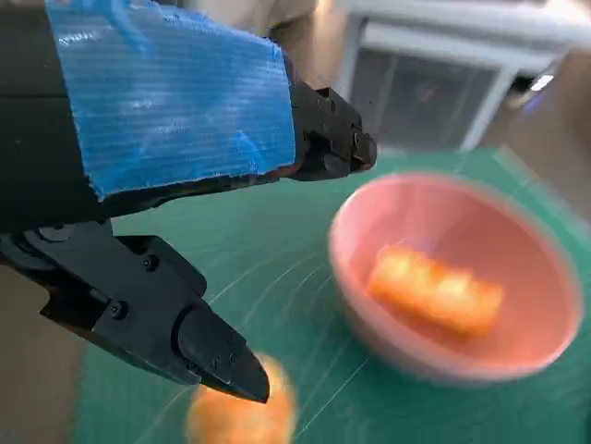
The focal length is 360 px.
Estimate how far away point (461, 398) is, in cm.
31.0
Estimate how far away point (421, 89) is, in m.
1.175
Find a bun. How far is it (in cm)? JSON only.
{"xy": [241, 417], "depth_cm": 23.7}
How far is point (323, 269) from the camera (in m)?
0.395
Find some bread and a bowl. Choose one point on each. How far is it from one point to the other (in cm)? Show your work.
Bread: pixel (434, 289), depth ≈ 29.2 cm
Bowl: pixel (528, 268), depth ≈ 32.1 cm
Offset across the image ≈ 9.7 cm
Depth offset = 32.1 - 29.2 = 2.9 cm
Straight-line distance = √(offset across the image² + depth offset²) = √(9.7² + 2.9²) = 10.1 cm
